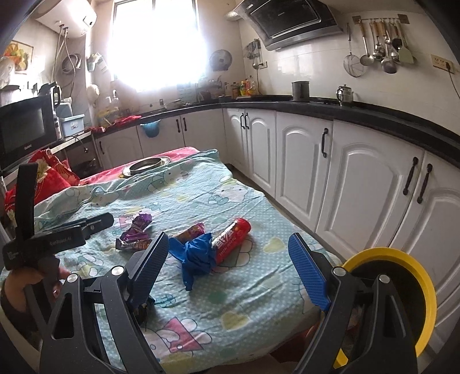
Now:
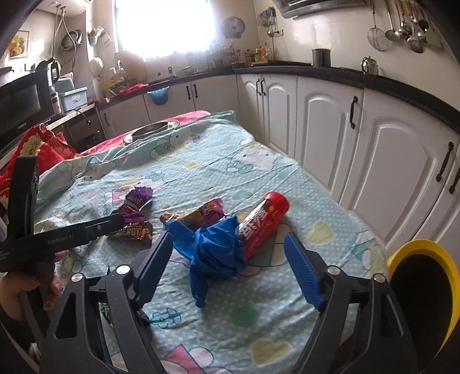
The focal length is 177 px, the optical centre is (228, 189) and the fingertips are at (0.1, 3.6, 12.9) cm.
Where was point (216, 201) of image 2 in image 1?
[200, 224]
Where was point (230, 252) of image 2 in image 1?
[205, 253]
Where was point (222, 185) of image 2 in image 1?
[205, 214]
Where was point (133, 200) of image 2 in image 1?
[138, 224]
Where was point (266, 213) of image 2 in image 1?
[233, 232]
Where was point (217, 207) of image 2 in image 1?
[200, 228]
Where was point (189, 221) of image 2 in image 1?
[181, 238]
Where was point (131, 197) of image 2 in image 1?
[136, 221]
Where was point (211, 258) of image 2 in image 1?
[195, 257]
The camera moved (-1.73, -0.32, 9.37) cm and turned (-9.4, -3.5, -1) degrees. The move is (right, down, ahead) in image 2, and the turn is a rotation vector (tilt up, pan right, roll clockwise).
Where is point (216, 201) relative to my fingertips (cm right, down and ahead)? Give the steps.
In image 1: (200, 224)
Lens distortion: small
With the camera's turn undone = (200, 224) rotated by (9.4, 3.5, 1) degrees = (211, 194)
Parallax in y = 194 - 201 = -7 px, too small to triangulate
Depth ≈ 20.1 cm
Right of the camera = (x - centre x) · depth / focal length = (216 - 228) · 20.1 / 177 = -1.4 cm
Down from the camera = (y - centre y) · depth / focal length = (201 - 189) · 20.1 / 177 = 1.4 cm
Offset = (right, down, depth) - fingertips = (-1.4, 1.4, 20.1) - (0.1, 3.6, 12.9) = (-1.5, -2.2, 7.2) cm
Would the fingertips close on that exact spot? no
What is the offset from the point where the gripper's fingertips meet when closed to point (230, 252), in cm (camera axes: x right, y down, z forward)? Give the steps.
In image 1: (205, 253)
Lens distortion: small
With the camera's turn undone = (205, 253) rotated by (9.4, 3.5, 1) degrees = (216, 221)
Parallax in y = 221 - 252 = -31 px
Pixels from centre = 221 - 189 = 32 px
Depth = (focal length · move down - pixels from centre · move ahead) / parallax = (177 · (-0.32) - 32 · 9.37) / (-31) = (-56.64 - 299.84) / (-31) = -356.48 / (-31) = 11.5 cm
Right of the camera ≈ 0.1 cm
Down from the camera ≈ 4.3 cm
Offset = (right, down, depth) - fingertips = (0.1, 4.3, 11.5) - (0.1, 3.6, 12.9) = (0.0, 0.7, -1.4) cm
Would the fingertips close on that exact spot? yes
